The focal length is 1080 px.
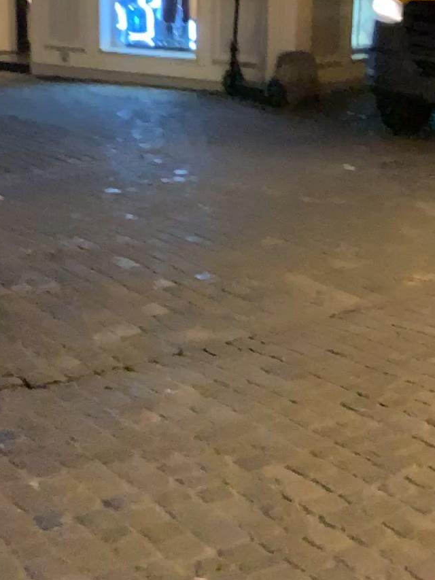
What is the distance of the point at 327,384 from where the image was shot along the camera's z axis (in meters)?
3.55

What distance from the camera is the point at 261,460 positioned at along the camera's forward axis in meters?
3.01

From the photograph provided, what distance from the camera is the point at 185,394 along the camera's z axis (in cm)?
348

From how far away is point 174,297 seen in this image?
14.5 feet

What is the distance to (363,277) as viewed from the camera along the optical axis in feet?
15.5

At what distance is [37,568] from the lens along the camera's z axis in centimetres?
249

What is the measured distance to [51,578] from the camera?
2448mm
